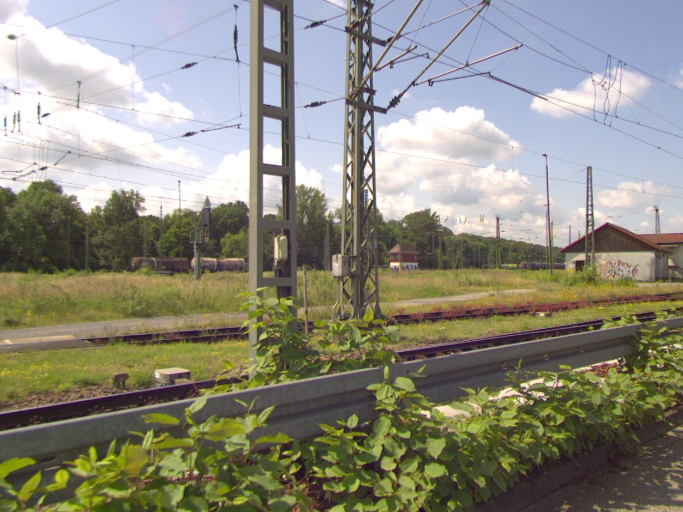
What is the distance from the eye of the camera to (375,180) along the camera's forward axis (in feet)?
43.9

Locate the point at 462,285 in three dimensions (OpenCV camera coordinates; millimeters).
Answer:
(9437, 2204, 42512)

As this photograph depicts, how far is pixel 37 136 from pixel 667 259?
228 ft

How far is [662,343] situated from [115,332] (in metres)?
12.6

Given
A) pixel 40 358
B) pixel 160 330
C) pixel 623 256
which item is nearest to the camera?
pixel 40 358

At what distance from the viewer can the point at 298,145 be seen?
4.00 metres

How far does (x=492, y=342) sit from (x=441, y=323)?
4.34 m

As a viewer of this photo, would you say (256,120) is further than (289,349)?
No

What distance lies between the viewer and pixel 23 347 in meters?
11.3

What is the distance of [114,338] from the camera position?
12.4 m

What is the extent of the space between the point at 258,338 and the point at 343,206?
12.4 ft

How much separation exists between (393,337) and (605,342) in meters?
7.74

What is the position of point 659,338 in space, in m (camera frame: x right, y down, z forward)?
(3.38, 0.84, 5.87)

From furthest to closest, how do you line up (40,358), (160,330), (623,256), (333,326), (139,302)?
(623,256) → (139,302) → (160,330) → (333,326) → (40,358)

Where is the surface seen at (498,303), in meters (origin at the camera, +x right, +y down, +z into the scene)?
(6.67, 1.96, 23.32)

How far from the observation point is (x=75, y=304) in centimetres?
1935

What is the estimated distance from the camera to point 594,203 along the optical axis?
6017cm

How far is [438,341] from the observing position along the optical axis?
12.6 metres

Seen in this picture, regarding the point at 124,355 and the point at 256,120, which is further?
the point at 124,355

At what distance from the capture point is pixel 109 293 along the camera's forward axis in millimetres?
19862

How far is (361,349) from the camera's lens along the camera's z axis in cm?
1113

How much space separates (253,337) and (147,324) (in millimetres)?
3492

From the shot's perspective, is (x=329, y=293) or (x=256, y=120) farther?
(x=329, y=293)
